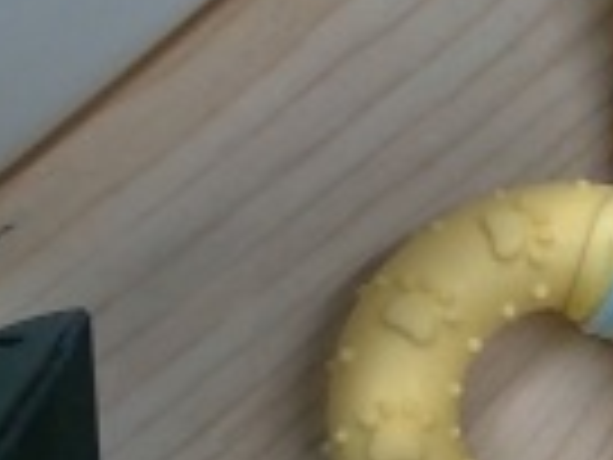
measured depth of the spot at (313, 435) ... 153 millimetres
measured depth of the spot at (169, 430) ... 153 millimetres
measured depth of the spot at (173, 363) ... 157 millimetres
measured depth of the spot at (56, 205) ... 166 millimetres
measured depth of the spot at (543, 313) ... 158 millimetres
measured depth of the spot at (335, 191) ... 167 millimetres
